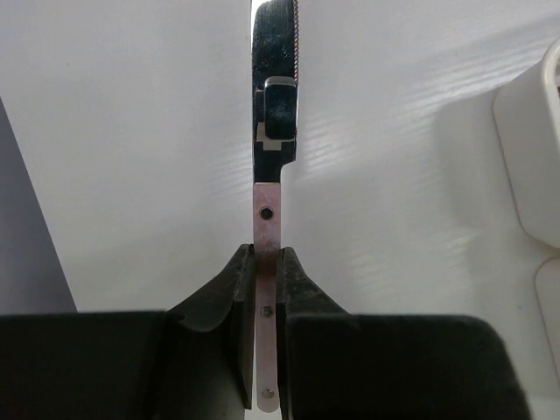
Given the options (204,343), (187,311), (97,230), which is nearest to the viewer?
(204,343)

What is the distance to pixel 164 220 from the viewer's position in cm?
20.6

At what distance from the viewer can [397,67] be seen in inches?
7.27

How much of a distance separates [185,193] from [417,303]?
0.150 m

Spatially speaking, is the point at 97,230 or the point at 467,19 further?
the point at 97,230

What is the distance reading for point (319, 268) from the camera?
197 millimetres

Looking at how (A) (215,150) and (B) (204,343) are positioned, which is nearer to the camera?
(B) (204,343)

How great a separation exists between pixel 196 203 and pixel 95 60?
10.4 cm

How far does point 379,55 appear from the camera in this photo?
0.185 meters

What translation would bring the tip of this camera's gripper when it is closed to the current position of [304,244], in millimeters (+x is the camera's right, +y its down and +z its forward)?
(19, 1, 48)

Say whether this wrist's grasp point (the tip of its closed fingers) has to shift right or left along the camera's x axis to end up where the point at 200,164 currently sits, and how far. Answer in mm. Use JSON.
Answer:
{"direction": "left", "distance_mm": 42}

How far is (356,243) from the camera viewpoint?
19.6cm

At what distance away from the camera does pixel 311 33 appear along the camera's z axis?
187 mm

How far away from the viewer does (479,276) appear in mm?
191

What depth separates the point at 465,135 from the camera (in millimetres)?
184

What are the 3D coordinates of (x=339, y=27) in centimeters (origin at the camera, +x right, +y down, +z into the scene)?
(3.1, -10.2, 18.6)

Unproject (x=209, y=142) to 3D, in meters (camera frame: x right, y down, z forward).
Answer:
(-0.042, -0.042, 0.199)

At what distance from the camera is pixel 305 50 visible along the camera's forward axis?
18.9 centimetres

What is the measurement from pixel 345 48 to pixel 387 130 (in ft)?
0.166

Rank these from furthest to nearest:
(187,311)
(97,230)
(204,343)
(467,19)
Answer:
1. (97,230)
2. (467,19)
3. (187,311)
4. (204,343)

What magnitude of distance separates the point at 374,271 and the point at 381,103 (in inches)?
3.70

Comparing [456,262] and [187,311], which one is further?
[456,262]

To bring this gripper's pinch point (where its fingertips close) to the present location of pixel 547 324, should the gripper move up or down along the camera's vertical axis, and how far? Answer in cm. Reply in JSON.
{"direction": "down", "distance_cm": 4.4}

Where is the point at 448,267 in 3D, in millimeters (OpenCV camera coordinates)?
(94, 30, 192)

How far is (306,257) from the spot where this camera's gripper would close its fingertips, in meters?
0.053

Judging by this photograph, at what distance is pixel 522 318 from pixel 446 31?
0.164 meters

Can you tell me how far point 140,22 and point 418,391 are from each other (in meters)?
0.230
